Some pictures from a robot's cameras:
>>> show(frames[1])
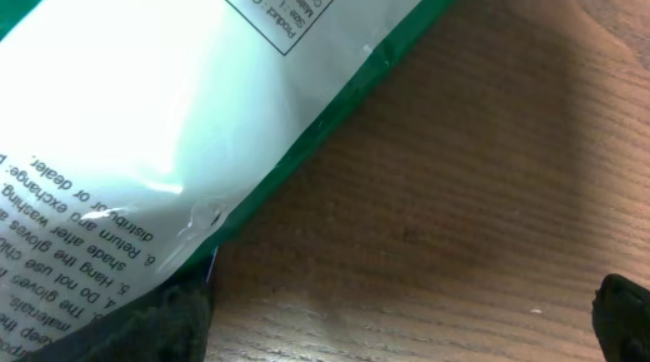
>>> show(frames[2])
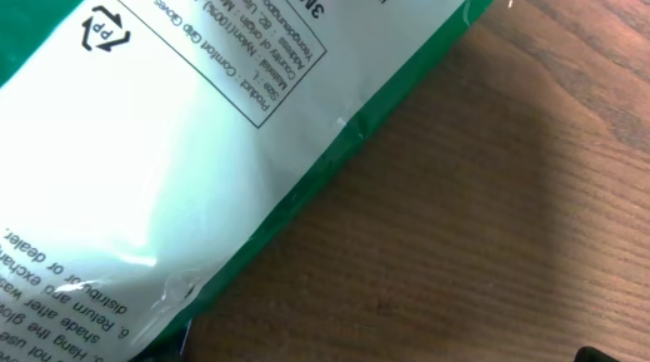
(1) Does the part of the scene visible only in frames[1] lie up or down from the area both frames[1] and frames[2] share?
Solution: down
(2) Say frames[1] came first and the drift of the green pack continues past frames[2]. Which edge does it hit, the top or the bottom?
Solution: the bottom
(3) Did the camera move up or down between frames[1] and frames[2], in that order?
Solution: up
